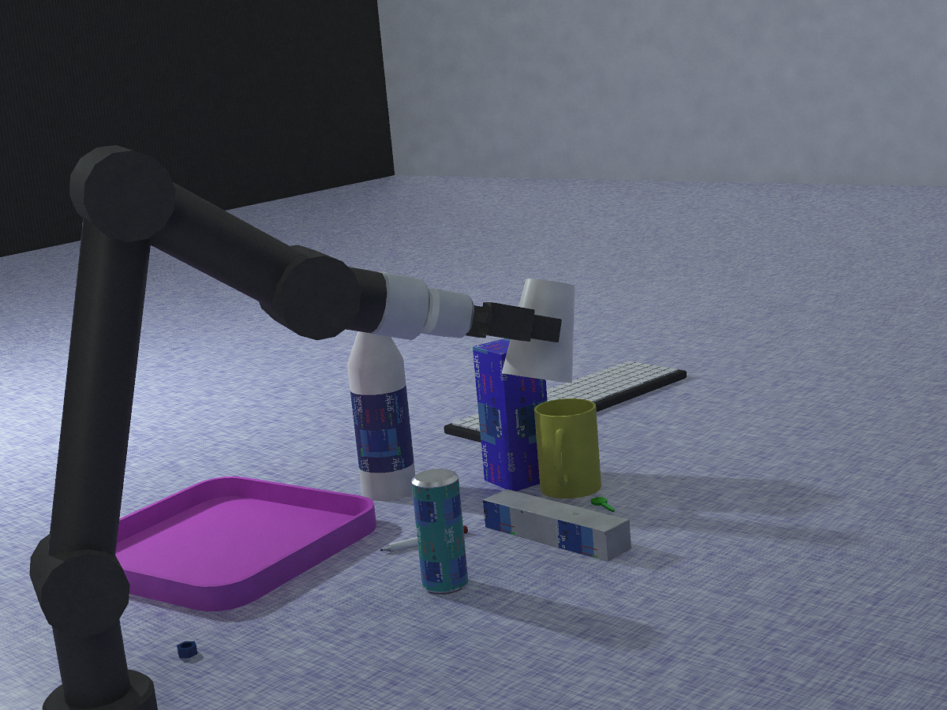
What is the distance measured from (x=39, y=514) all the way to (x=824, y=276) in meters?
1.792

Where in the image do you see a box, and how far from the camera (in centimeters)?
(558,525), 163.0 centimeters

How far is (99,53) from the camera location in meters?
4.531

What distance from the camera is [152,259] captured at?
4.023 m

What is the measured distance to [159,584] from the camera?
158.3 centimetres

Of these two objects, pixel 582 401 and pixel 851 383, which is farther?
pixel 851 383

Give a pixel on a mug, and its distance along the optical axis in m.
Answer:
(567, 448), 1.782 m

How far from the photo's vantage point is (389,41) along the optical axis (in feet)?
17.852

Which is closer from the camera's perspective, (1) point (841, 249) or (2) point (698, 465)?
(2) point (698, 465)

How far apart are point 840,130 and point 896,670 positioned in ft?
10.546

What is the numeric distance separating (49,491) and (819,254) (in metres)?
1.941

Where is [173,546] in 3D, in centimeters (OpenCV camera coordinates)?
(-38.4, 24.5, 174.8)

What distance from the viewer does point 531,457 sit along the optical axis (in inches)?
72.75

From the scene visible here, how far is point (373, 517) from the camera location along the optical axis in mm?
1748

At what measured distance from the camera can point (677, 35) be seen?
4.554 metres

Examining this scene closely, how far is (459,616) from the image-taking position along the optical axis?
1.479 metres

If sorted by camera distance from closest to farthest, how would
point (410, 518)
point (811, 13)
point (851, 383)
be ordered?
point (410, 518) → point (851, 383) → point (811, 13)

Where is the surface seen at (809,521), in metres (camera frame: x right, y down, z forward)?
(0.407, 0.201, 1.654)

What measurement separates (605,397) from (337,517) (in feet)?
1.872
